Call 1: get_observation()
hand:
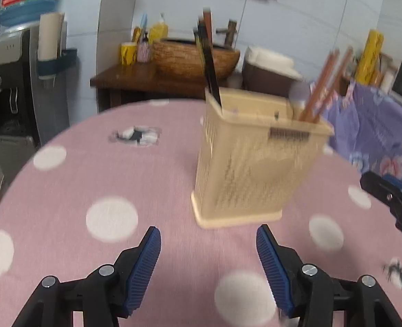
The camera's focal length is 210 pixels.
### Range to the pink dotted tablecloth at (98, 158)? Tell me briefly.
The camera is 33.7 centimetres from the pink dotted tablecloth at (98, 158).

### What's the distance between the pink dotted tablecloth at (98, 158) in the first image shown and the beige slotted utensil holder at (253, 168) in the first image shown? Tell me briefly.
About 26.3 centimetres apart.

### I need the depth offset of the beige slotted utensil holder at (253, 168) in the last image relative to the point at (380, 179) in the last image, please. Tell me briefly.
8.7 centimetres, approximately.

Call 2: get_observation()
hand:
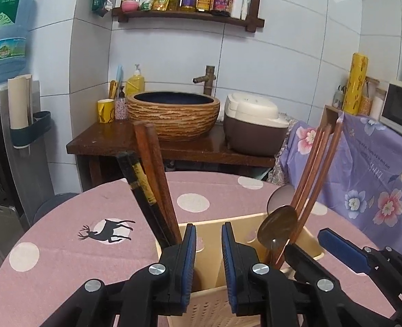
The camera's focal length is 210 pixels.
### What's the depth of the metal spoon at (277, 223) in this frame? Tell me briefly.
I'd estimate 15.8 centimetres.

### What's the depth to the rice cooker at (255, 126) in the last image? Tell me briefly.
Looks like 65.8 centimetres.

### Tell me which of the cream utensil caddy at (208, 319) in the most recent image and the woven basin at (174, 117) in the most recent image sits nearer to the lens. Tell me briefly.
The closer one is the cream utensil caddy.

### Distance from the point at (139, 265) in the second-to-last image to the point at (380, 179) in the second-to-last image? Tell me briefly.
18.2 centimetres or so.

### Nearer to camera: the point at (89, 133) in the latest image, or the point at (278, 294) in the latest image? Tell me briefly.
The nearer one is the point at (278, 294) in the latest image.

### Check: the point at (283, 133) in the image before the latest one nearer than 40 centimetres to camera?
Yes

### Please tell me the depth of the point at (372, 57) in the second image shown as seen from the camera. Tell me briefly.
Close to 83.4 centimetres.

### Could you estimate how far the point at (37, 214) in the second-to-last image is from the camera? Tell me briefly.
I'd say 22.1 centimetres.

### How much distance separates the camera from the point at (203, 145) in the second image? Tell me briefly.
Estimated at 76.4 centimetres.

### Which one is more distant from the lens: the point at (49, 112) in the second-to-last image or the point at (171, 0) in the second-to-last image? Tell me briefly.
The point at (171, 0) in the second-to-last image is farther.

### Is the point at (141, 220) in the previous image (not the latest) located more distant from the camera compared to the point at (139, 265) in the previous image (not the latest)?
Yes

